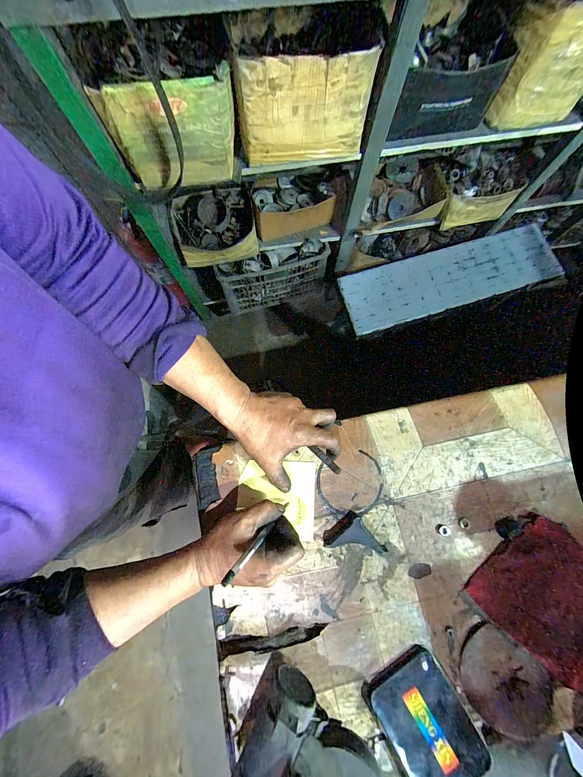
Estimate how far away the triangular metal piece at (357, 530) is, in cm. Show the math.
Edge pixels: (322, 539), (386, 547)
Real size ≈ 8.5 cm
Size in the image = √((386 − 322)² + (547 − 539)²) = 64 px
Focal length ≈ 270 px
Depth = focal length × real size ÷ size in the image = 270 × 8.5 ÷ 64 = 35.9 cm
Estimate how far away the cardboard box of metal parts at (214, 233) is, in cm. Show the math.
Edge pixels: (172, 234), (255, 219)
Real size ≈ 27.0 cm
Size in the image = √((255 − 172)² + (234 − 219)²) = 84 px
Depth = focal length × real size ÷ size in the image = 270 × 27.0 ÷ 84 = 86.8 cm
